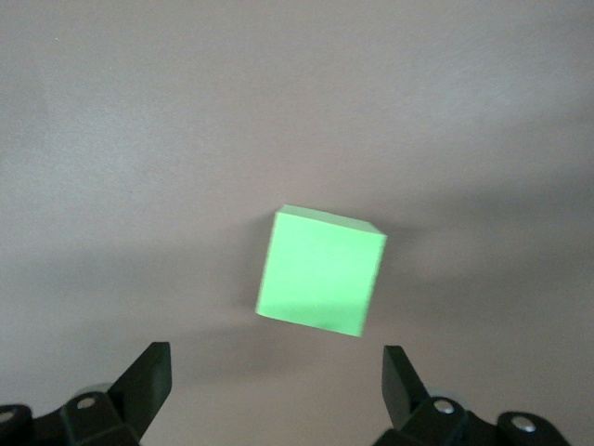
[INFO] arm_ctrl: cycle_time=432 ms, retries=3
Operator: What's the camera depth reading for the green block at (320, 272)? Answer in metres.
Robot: 0.199 m
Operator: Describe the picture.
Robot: A light green block sits on a plain greyish surface between two black gripper fingers at the bottom edge of the view.
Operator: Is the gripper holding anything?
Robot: No, the gripper isn't holding anything.
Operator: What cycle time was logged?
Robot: 432 ms
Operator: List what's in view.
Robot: Green block, two black gripper fingers, grey surface
